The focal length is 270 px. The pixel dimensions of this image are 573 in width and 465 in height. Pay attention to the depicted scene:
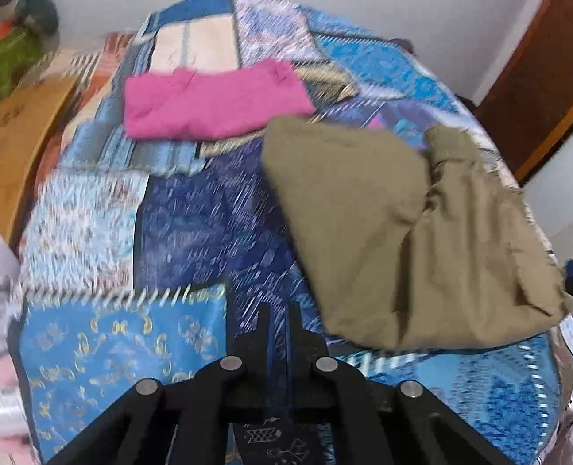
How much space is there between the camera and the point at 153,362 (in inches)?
6.68

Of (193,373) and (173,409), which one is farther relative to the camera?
(193,373)

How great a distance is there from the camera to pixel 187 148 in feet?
1.060

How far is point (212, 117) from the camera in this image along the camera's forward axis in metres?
0.335

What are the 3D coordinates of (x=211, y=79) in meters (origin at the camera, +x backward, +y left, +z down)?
(-0.380, 0.119, -0.249)

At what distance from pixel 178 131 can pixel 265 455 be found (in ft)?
1.161

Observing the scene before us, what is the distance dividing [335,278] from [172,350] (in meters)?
0.131

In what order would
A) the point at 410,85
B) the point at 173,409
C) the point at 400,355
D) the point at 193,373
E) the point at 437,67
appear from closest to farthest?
1. the point at 173,409
2. the point at 400,355
3. the point at 193,373
4. the point at 410,85
5. the point at 437,67

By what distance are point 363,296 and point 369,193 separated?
7.2 cm

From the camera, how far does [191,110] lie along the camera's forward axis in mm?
334

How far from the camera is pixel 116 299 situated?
186mm

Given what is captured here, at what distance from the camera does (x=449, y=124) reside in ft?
1.285

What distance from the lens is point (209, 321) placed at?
18.6 centimetres

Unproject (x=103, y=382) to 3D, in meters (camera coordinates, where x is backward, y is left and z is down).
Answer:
(-0.145, 0.136, 0.110)

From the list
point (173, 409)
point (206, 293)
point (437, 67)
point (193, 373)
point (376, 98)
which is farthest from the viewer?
point (437, 67)

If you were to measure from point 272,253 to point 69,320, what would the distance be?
17.8cm

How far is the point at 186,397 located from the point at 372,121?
312mm

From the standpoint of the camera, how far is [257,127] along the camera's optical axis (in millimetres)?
337

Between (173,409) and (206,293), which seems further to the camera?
(206,293)

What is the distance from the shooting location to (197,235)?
0.233 m

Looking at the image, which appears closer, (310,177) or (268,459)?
(268,459)

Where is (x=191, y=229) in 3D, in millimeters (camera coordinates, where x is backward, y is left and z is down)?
(-234, 85, -3)

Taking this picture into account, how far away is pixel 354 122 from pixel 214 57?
1.068ft
